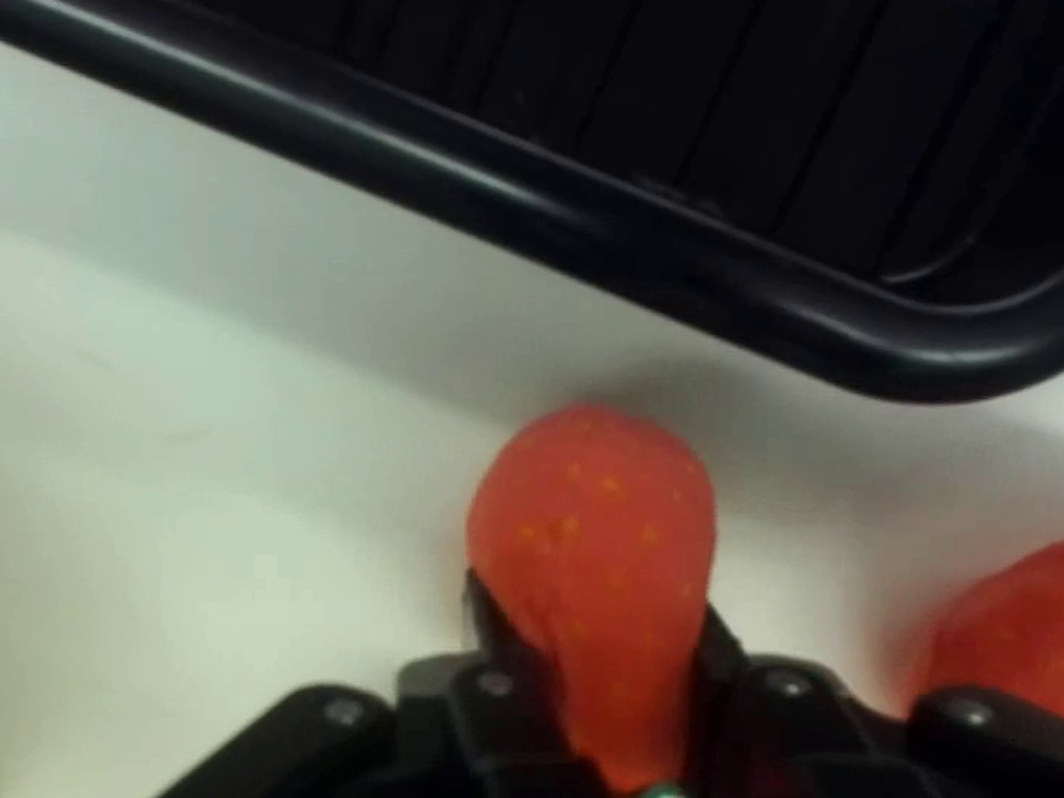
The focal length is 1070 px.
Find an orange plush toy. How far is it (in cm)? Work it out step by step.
Position in the image: (597, 484)
Endpoints: (483, 580), (702, 613)
Span in the image = sqrt((702 - 483)^2 + (613 - 580)^2) = 221 px
Real span ≈ 3.1 cm
Distance from the camera = focal length * real span / span in the image = 1070 * 3.1 / 221 = 15.0 cm
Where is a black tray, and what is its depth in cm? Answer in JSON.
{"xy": [444, 169], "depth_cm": 14.9}
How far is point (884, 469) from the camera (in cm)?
18.2
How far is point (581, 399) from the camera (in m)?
0.18
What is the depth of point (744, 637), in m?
0.19
